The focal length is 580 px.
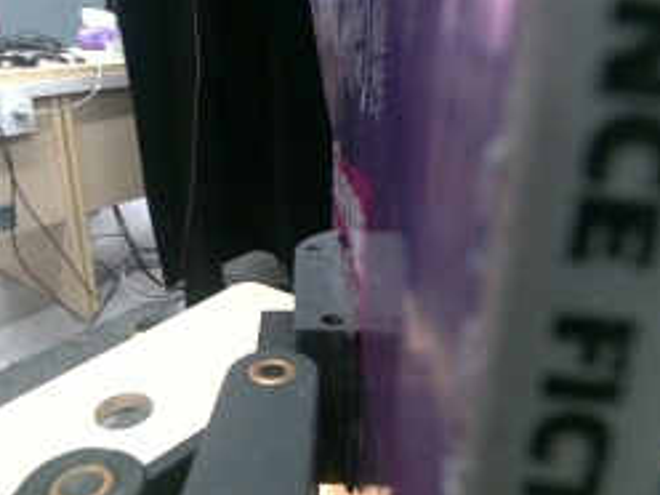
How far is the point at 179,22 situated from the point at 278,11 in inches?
10.59

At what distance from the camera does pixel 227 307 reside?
647mm

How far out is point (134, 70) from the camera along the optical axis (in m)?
1.394

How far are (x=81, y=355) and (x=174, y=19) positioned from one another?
93.7 centimetres

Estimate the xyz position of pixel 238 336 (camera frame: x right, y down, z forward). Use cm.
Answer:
(-9.5, 9.2, 59.1)

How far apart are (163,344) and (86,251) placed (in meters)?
1.285

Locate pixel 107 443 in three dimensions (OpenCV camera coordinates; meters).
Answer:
(-0.174, 0.153, 0.444)

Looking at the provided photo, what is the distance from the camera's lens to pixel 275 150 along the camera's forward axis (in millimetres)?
1706

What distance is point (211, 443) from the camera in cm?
6.4

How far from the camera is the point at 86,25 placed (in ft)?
6.504

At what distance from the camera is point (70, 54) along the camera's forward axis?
5.495ft

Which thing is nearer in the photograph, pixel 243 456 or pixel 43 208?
pixel 243 456

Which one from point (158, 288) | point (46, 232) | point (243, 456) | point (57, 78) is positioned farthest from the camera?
point (158, 288)

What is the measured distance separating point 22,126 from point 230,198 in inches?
22.46

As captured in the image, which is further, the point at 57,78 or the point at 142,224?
the point at 142,224

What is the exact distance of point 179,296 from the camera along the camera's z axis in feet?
6.267

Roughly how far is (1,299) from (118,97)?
0.785 meters

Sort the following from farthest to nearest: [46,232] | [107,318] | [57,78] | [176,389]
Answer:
[107,318] → [46,232] → [57,78] → [176,389]

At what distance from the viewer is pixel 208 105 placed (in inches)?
59.10

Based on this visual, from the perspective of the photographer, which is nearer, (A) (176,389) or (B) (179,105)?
(A) (176,389)

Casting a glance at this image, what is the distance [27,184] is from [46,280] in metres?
0.356

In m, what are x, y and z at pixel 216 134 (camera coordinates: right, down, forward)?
(-0.307, -0.305, 1.549)

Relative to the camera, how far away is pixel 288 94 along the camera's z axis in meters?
1.608
